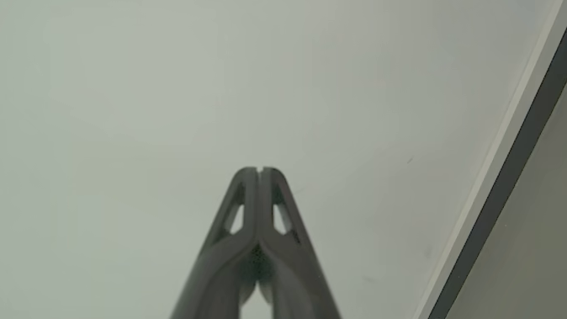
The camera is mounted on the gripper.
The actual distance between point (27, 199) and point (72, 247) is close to 11.5 centimetres.
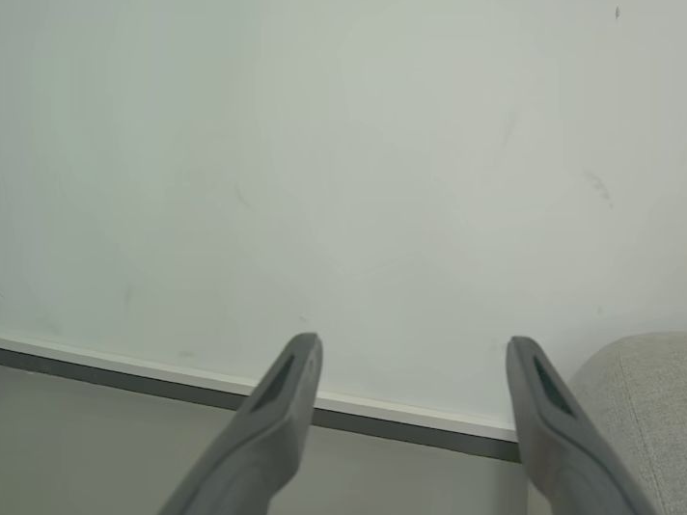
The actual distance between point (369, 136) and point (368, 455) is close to 46.1 centimetres.
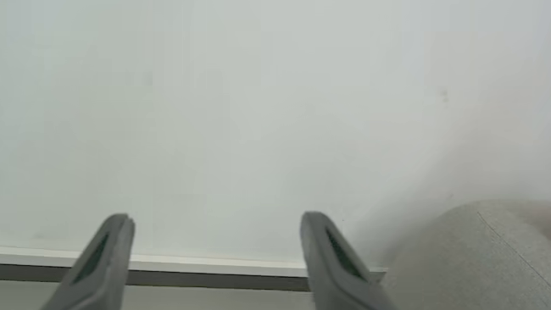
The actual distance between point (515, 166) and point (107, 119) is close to 70.9 centimetres.
